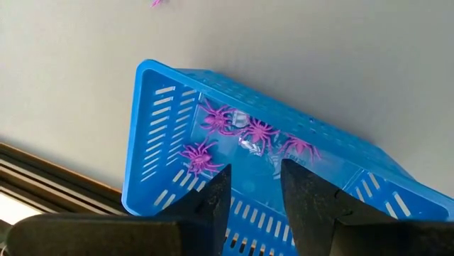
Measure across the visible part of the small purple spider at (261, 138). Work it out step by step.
Physical span ~ 2.3 cm
Opposite edges: (244, 128), (271, 144)
Span in pixels = sqrt((271 - 244)**2 + (144 - 128)**2) = 31 px
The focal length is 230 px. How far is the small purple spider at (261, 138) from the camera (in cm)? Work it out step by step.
Distance = focal length * physical span / span in pixels = 230 * 2.3 / 31 = 17.1 cm
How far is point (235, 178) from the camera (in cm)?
19.4
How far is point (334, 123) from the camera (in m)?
0.150
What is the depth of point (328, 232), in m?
0.062
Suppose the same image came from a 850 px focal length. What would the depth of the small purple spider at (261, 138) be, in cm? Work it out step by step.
Distance = focal length * physical span / span in pixels = 850 * 2.3 / 31 = 63.1 cm
